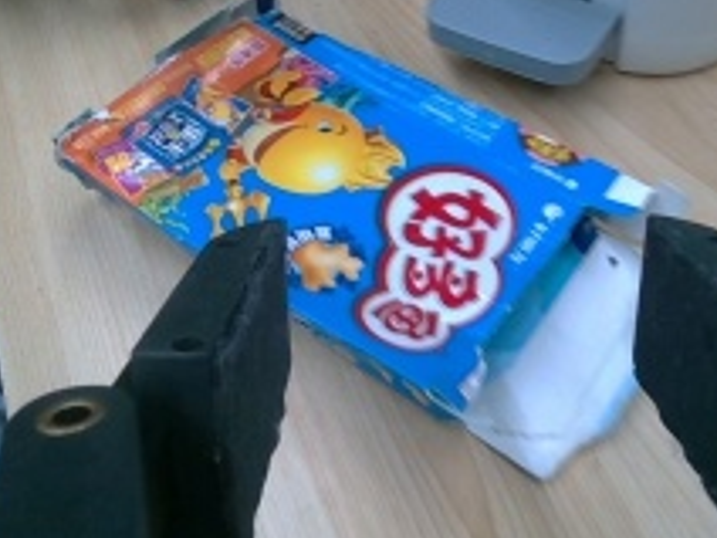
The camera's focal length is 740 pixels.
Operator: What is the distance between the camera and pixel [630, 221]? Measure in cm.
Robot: 24.7 centimeters.
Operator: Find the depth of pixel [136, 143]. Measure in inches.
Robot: Its depth is about 9.8 inches.
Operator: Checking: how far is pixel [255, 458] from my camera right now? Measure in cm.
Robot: It's roughly 8.3 centimeters from the lens.
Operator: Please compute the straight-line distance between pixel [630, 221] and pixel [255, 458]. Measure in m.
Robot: That's roughly 0.198 meters.
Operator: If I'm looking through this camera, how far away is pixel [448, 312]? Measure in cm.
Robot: The camera is 21.3 centimeters from pixel [448, 312].
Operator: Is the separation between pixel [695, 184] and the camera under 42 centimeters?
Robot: yep
